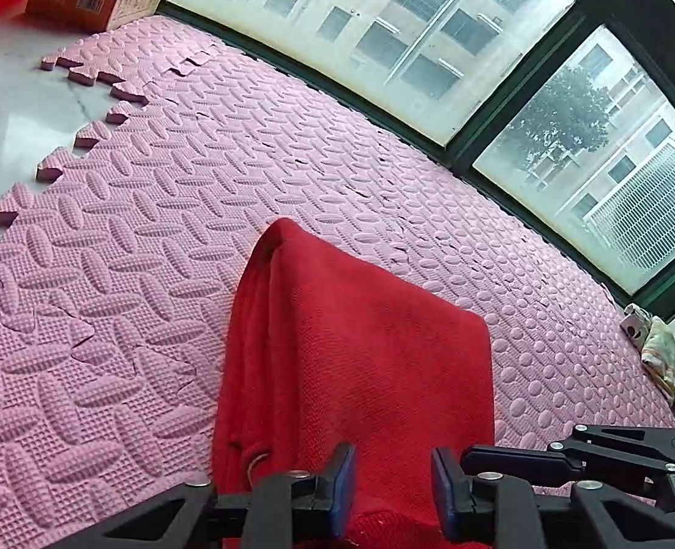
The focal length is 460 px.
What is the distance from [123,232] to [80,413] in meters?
0.125

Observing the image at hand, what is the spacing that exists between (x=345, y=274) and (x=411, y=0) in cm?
60.4

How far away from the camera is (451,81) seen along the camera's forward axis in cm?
71.2

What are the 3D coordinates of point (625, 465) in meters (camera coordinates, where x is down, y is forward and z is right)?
(0.089, 0.174, 0.139)

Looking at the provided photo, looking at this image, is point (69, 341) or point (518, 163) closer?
point (69, 341)

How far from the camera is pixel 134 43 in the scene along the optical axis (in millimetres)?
471

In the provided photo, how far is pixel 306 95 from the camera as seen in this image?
0.621m

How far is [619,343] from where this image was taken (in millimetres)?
666

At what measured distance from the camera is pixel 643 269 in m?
0.908

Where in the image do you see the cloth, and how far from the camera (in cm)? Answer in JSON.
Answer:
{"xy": [354, 369], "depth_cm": 18.6}

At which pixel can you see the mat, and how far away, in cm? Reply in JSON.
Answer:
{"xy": [85, 344], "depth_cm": 19.0}

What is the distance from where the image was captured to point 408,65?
0.703 meters

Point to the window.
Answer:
(605, 154)

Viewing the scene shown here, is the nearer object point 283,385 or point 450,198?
point 283,385

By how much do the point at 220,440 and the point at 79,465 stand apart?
6.4cm

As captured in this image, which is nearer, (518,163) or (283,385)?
(283,385)

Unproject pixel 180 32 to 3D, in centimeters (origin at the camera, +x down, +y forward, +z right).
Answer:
(-36.0, 57.6, -23.6)

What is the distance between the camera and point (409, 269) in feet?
1.357

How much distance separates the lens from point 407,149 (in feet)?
2.293

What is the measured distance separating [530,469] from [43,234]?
0.946 feet
